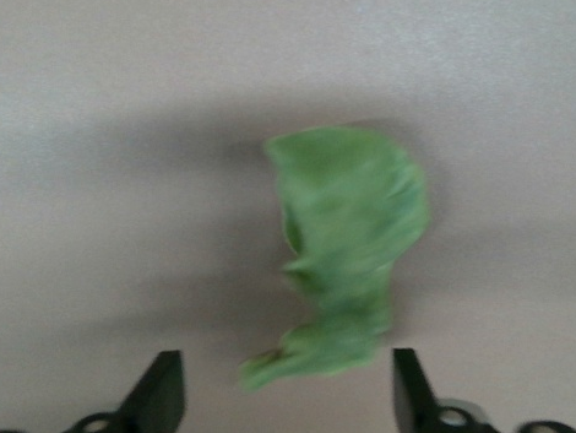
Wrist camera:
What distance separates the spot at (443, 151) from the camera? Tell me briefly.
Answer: Estimated at 20.3 cm.
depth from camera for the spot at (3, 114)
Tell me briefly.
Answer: Approximately 22.1 cm.
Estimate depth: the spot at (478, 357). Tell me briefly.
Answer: Looks like 22.5 cm.
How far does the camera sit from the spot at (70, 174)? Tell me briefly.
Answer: It's about 22.5 cm away.
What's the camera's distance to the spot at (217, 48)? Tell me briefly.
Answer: The spot at (217, 48) sits about 20.3 cm away.
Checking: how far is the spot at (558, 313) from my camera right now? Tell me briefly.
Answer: That's 21.5 cm.
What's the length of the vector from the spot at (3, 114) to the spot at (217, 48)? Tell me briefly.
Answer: 10.5 cm
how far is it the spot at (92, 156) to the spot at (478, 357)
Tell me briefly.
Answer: Roughly 20.5 cm in a straight line.
